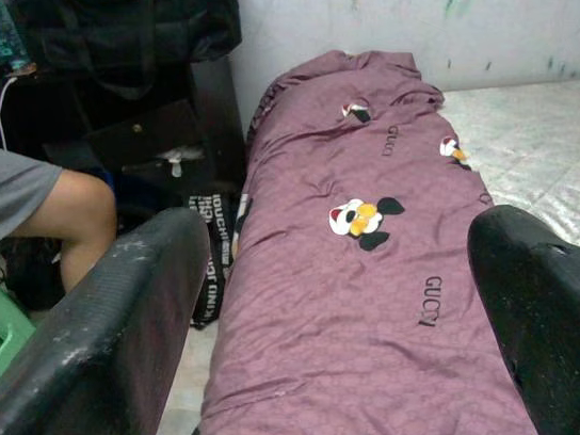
Tell me how far it is between the point at [418, 289] and the point at [382, 194]. I need it in millimeters. Roughly is fine. 254
Tell me how far it is between the point at [343, 65] and the point at [269, 403]. I need it in millimeters. Roughly is fine. 984
Tell me how far it is between the point at [244, 350] and the point at [387, 387]. I need it in millimeters. Roughly is fine. 187
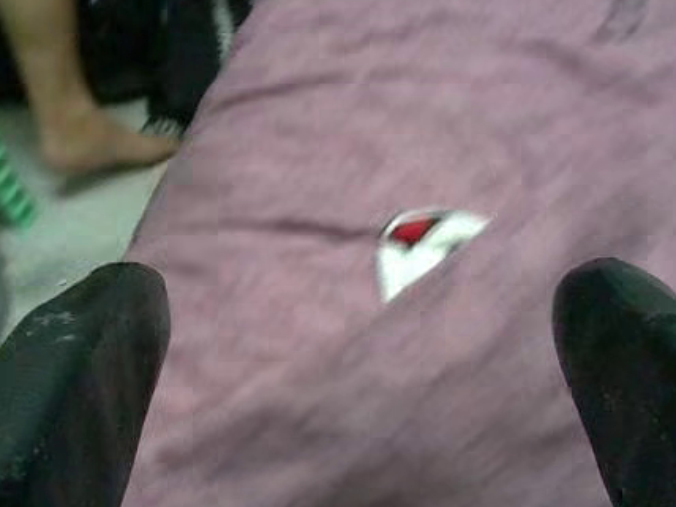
Tell me how far it is between the point at [149, 365] and the point at [78, 496]. I need it in millimeters. Roughly is fine. 30
Tell me how far it is between the point at [398, 417] and the point at [621, 473]. I need it in millimeters. Roughly is fine. 93
Tell me how far it is between the point at [485, 485] and the point at [630, 67]. I need it in millimeters. Roughly is fine. 319
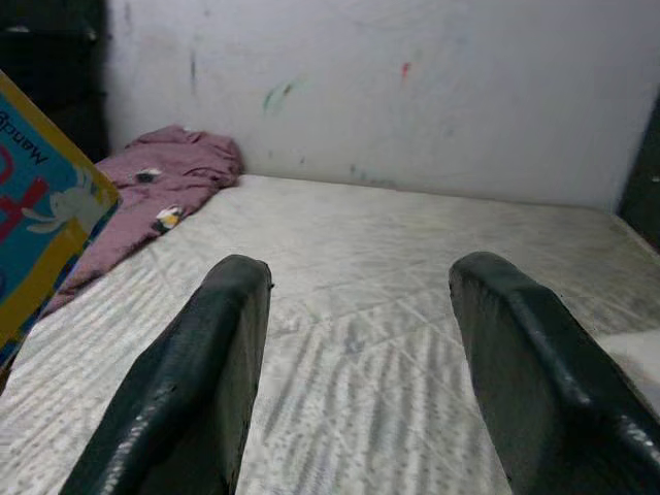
Tell me how far it is between the point at [210, 142] and the point at [236, 331]. I need it in millimeters. Roughly is fine. 1476
Tell me how far it is between the point at [282, 303] and the point at [628, 297]. I need it in millimeters. Roughly is fine. 715
Tell me how far it is between the point at [509, 338] and the point at [215, 201]. I need it in millimeters. Roughly is fine. 1272
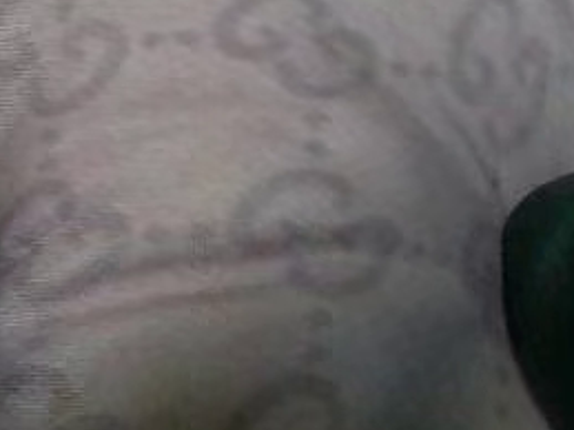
Tell me how far it is between the point at [52, 411] and the point at [428, 167]. I need it in millimeters. Roughly is fine. 42
Tell me how far it is between the point at [227, 222] and the point at [5, 151]. I need it in millimeters. Roughly is fine. 28
Tell me how far it is between the point at [313, 176] and the point at [67, 318]. I need it in millimeters. Roughly is fine. 25
